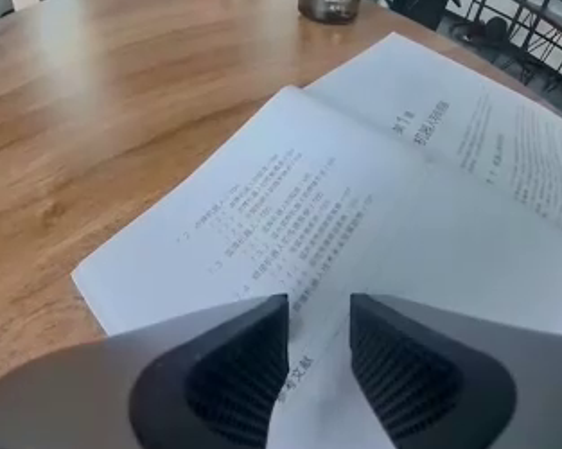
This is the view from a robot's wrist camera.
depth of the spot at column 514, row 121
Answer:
The depth is 6.9 inches.
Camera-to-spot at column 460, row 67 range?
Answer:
It's roughly 8.4 inches from the lens.
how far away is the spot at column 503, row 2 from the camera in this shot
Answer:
The spot at column 503, row 2 sits about 63.7 inches away.
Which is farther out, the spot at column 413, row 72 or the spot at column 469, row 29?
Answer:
The spot at column 469, row 29 is farther.
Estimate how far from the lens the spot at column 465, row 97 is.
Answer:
The camera is 7.4 inches from the spot at column 465, row 97.
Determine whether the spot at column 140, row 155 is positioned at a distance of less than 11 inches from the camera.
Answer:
yes
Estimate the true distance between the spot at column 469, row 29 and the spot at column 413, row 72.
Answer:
My estimate is 134.0 inches.
